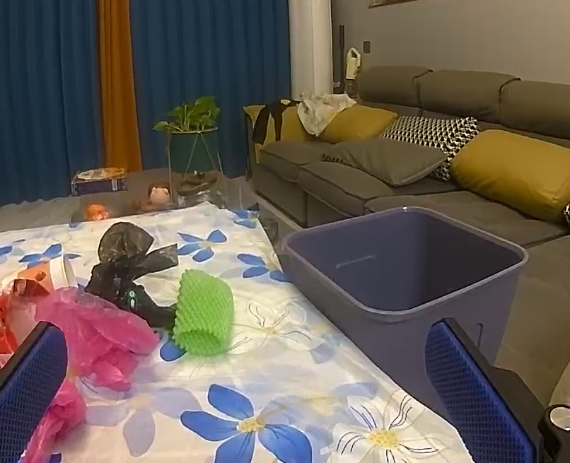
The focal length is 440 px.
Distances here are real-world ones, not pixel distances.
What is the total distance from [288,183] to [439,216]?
75.26 inches

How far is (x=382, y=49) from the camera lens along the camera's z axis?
9.891 feet

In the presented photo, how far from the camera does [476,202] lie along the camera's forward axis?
5.524 feet

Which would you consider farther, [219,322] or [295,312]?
[295,312]

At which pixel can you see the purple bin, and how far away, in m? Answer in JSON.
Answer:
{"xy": [408, 268], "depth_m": 0.635}

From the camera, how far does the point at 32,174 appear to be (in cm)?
295.7

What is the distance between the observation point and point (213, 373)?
0.380m

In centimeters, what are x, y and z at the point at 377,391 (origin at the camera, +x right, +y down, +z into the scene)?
(8.2, 13.7, 35.4)

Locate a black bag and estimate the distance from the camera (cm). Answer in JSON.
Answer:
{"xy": [132, 261], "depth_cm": 44.1}

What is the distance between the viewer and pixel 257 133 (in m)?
2.904

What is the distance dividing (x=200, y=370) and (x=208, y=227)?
0.368 m

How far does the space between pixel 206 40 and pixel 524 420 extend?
3552 millimetres

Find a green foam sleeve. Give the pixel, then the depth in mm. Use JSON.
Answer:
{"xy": [204, 314], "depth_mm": 426}

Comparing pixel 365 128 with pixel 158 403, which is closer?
pixel 158 403

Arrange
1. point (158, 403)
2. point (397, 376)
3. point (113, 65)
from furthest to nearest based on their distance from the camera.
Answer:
point (113, 65), point (397, 376), point (158, 403)

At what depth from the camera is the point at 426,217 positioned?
595 mm

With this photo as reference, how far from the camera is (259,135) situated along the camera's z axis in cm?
290.6

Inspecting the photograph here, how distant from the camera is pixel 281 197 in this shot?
8.537 ft

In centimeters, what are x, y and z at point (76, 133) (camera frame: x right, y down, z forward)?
(-158.8, -73.9, 301.6)

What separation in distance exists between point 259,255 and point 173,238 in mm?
152
